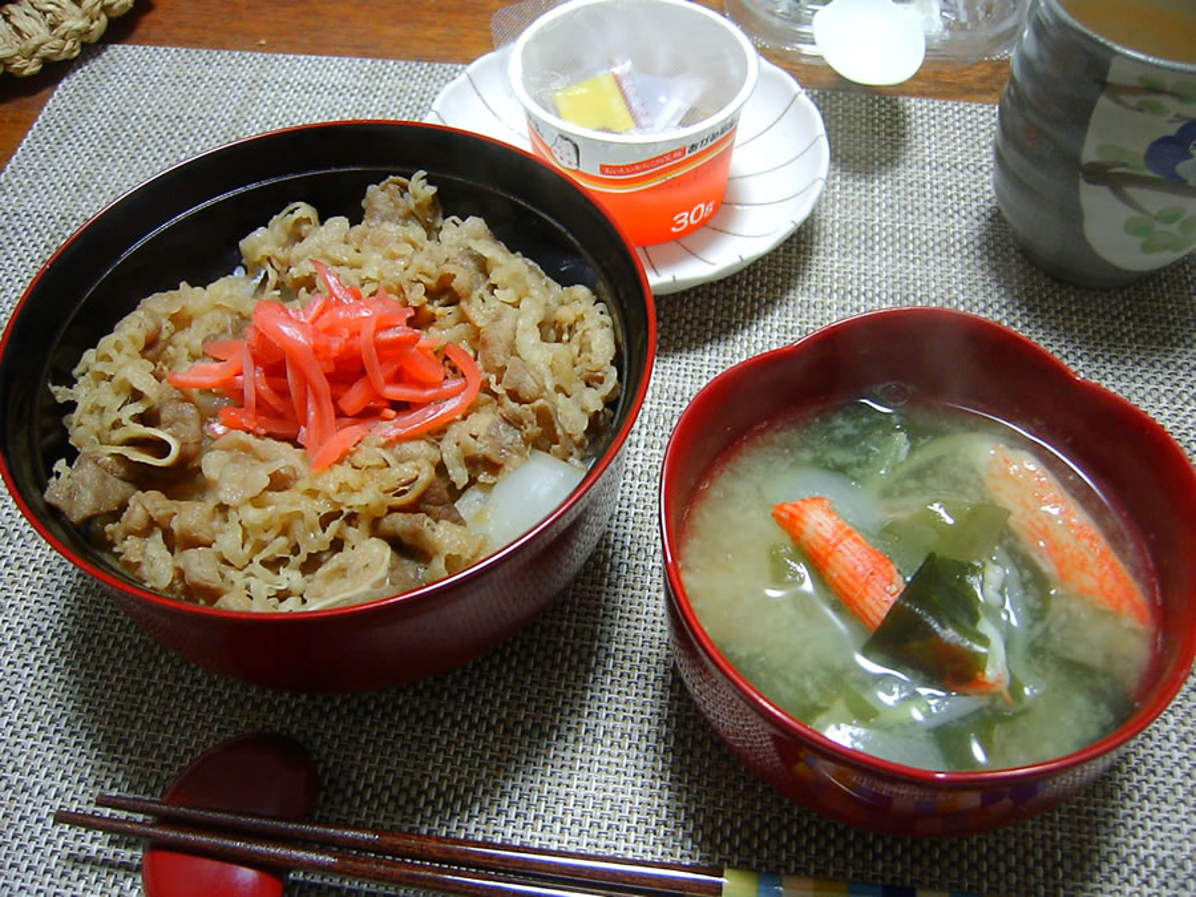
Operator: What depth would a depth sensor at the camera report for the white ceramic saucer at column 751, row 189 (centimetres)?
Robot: 40.3
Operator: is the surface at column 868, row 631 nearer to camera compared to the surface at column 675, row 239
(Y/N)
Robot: Y.
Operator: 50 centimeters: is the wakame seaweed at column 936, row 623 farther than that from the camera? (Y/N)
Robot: N.
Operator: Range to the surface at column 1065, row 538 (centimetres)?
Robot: 28.8
